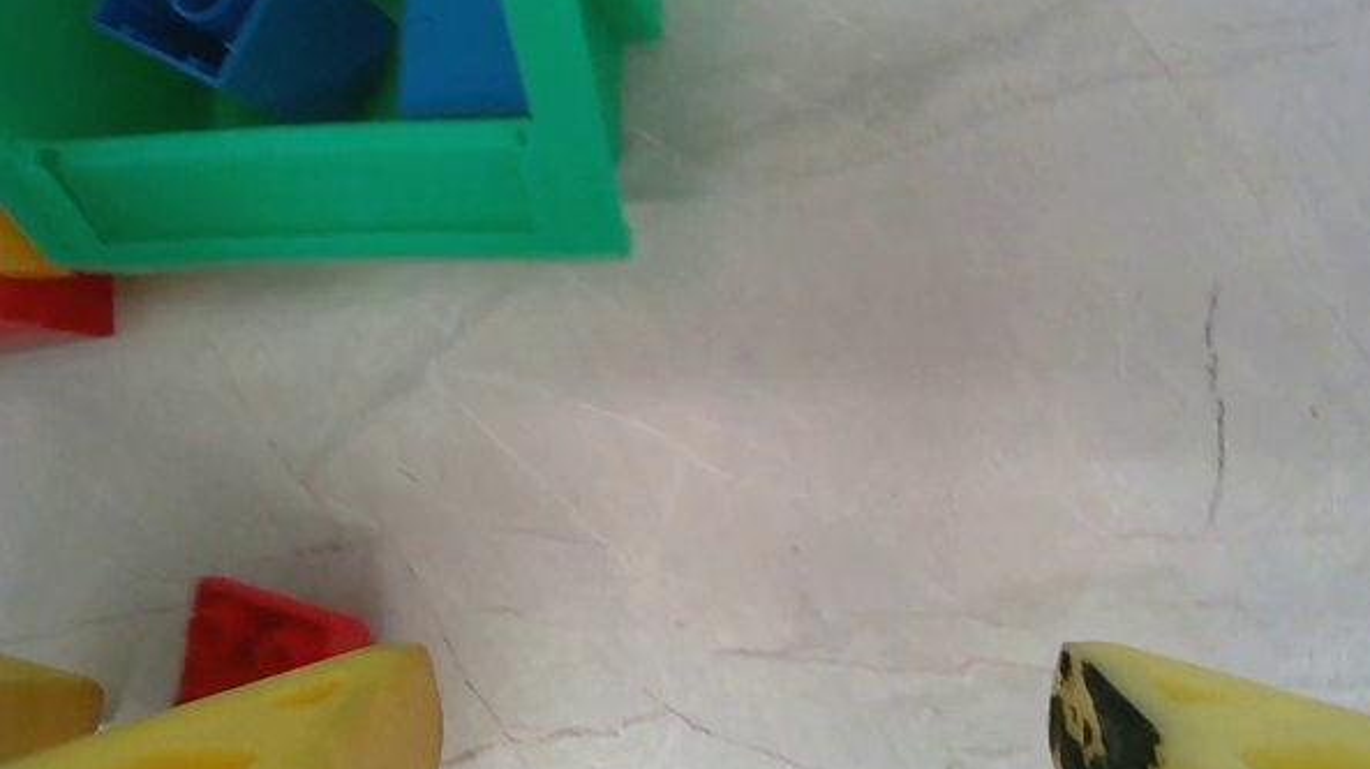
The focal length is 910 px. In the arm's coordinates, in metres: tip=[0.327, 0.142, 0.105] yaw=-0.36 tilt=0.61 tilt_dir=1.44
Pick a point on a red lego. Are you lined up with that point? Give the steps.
Red lego: pixel (248, 633)
Spot straight below the gripper: (814, 584)
Offset right in the image ≈ -0.111 m
Offset up in the image ≈ -0.009 m
Image right, in the arm's axes = (cos(yaw), sin(yaw)) = (cos(-0.36), sin(-0.36)) = (0.936, -0.352)
Image up, in the arm's axes = (-sin(yaw), cos(yaw)) = (0.352, 0.936)
Move = offset right × image right + offset up × image up = -0.111 × (0.936, -0.352) + (-0.009) × (0.352, 0.936) = (-0.107, 0.031) m
New position = tip + move = (0.327, 0.142) + (-0.107, 0.031) = (0.220, 0.173) m
Distance to move = √((-0.107)² + 0.031²) = 0.111 m
Lined up (within 0.02 m)? 0.111 ≥ 0.02, so no
